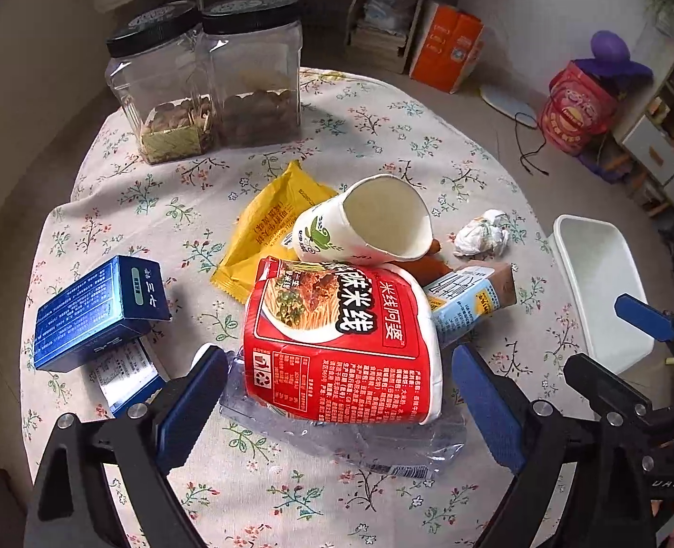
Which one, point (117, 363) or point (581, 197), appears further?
point (581, 197)

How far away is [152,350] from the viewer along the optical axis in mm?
189

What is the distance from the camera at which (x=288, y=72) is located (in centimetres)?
23.5

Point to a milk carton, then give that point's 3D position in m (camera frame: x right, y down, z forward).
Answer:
(474, 297), at (0.091, 0.016, 0.178)

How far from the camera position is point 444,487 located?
17.1cm

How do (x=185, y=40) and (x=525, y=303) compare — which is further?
(x=525, y=303)

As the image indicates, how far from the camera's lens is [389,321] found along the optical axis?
0.129 m

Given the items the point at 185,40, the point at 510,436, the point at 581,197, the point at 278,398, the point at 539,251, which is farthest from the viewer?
the point at 581,197

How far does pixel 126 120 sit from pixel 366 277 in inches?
16.07

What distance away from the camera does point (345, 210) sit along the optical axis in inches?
5.92

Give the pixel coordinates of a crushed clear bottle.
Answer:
(346, 444)

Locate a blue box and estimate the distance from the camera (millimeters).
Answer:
[99,311], 148 millimeters

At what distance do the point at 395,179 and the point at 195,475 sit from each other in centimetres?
25.1

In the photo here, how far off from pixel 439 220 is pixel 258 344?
0.221 metres

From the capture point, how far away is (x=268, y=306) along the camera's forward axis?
0.411 ft

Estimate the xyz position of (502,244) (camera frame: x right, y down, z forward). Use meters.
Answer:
(0.161, -0.028, 0.253)

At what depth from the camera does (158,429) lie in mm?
62

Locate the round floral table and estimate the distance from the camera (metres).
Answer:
(298,502), 0.163 metres

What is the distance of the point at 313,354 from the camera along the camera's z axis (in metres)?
0.116

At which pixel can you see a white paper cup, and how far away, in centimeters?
(370, 221), 16.3 centimeters

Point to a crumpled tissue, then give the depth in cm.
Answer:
(482, 233), 24.2 cm

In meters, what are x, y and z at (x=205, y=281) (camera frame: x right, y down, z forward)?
(-0.108, 0.007, 0.224)

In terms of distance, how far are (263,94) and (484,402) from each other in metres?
0.301
